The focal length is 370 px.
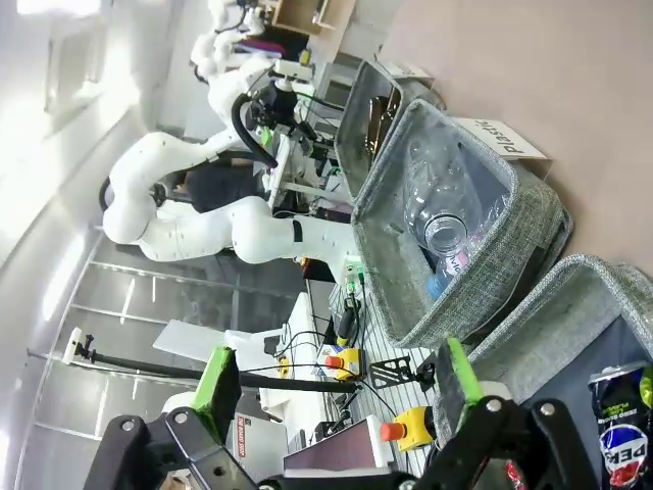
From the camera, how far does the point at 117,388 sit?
110.68 inches

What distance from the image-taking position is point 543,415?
8.3 centimetres

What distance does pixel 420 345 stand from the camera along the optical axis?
363mm

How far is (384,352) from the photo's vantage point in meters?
0.89

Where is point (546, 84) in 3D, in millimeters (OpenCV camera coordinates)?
(257, -197, 349)

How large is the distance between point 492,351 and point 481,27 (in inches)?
19.06

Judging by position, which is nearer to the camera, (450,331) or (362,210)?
(450,331)

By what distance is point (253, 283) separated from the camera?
4173 mm

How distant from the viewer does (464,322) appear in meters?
0.34

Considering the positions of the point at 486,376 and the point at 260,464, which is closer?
the point at 486,376

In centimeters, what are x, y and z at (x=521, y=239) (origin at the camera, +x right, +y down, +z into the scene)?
(17.0, -1.1, 29.2)

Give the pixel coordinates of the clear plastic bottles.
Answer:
(444, 209)

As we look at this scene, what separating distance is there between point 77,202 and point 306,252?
10.332ft

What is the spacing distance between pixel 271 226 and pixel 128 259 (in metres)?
3.44

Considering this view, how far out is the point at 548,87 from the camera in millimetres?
347

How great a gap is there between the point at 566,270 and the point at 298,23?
252.4cm

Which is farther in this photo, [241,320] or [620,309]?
[241,320]

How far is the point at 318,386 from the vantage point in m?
0.76
